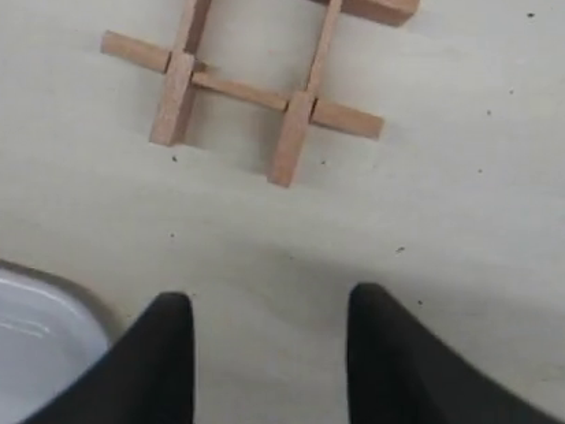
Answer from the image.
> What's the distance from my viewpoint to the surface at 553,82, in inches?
I'd estimate 7.6 in.
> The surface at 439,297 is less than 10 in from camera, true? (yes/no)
Yes.
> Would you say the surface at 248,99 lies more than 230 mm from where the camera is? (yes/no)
No.
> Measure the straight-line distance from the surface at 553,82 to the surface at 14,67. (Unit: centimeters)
15.4 cm or so.
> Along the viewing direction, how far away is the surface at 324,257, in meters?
Depth: 0.199 m.
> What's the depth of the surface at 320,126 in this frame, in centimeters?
The depth is 19.4 cm.
